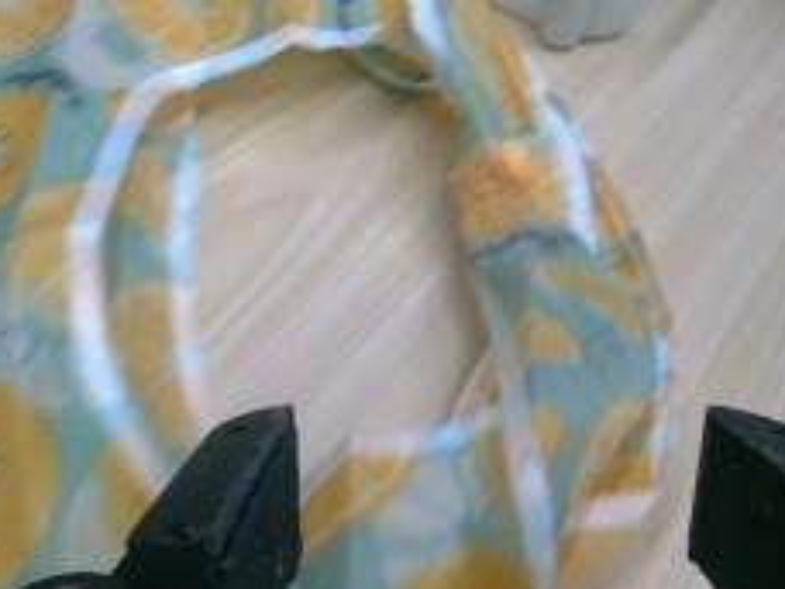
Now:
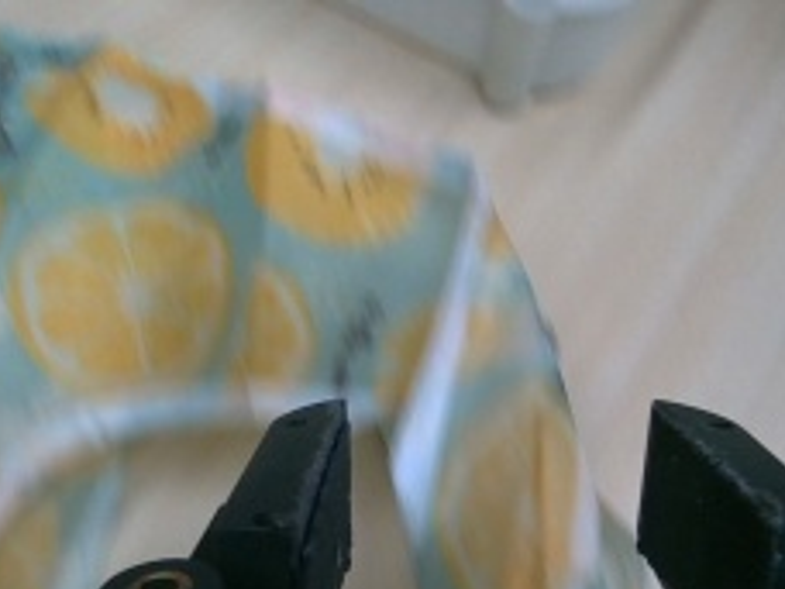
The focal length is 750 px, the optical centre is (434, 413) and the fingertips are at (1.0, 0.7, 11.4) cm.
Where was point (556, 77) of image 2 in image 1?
[605, 30]
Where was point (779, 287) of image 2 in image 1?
out of view
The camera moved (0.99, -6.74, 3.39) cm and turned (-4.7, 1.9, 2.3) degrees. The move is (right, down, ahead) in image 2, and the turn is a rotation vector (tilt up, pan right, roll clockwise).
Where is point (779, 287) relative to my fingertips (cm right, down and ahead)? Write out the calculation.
Match in image 1: out of view, so can't triangulate
Depth ≈ 21.8 cm
Right of the camera = (x − centre x) × depth ÷ focal length = (779 − 434) × 21.8 ÷ 750 = 10.0 cm
Down from the camera = (y − centre y) × depth ÷ focal length = (287 − 413) × 21.8 ÷ 750 = -3.7 cm
Offset = (right, down, depth) − fingertips = (10.0, -3.7, 21.8) − (1.0, 0.7, 11.4) = (9.0, -4.4, 10.4) cm
Would the fingertips close on that exact spot? no
